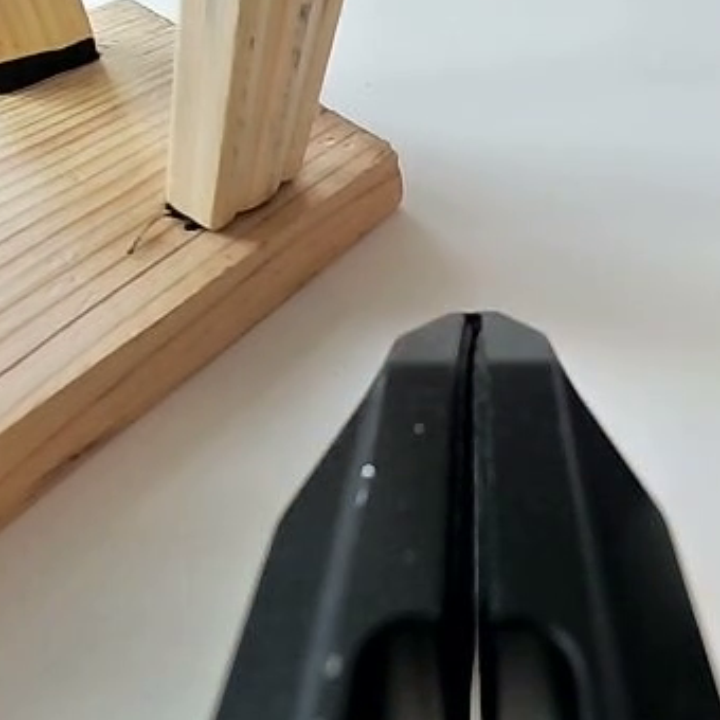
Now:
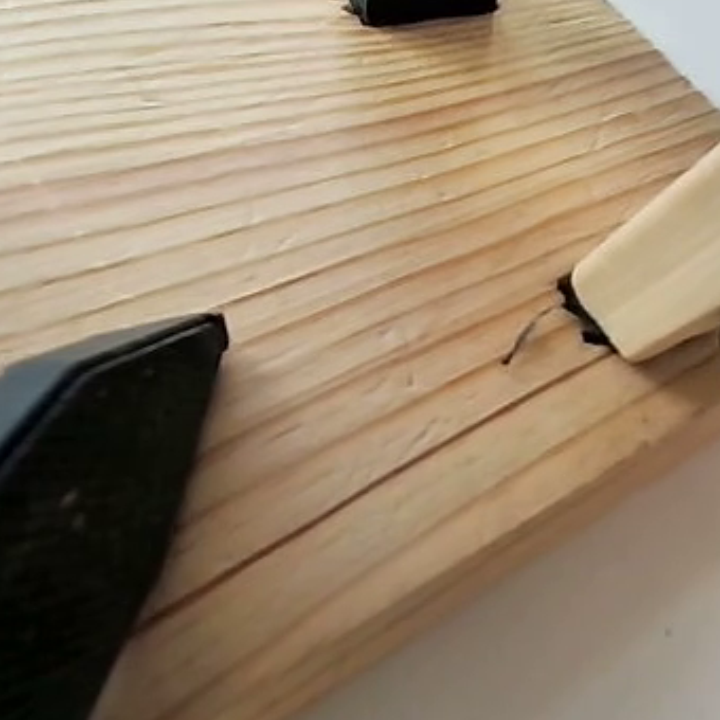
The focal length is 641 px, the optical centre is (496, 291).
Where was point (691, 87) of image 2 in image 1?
hidden
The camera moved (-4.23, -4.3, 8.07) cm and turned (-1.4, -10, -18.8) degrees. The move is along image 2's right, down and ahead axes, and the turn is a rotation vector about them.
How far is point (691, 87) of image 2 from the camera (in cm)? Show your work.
Same point in image 1: hidden, so can't triangulate
Depth by eye ≈ 16.8 cm
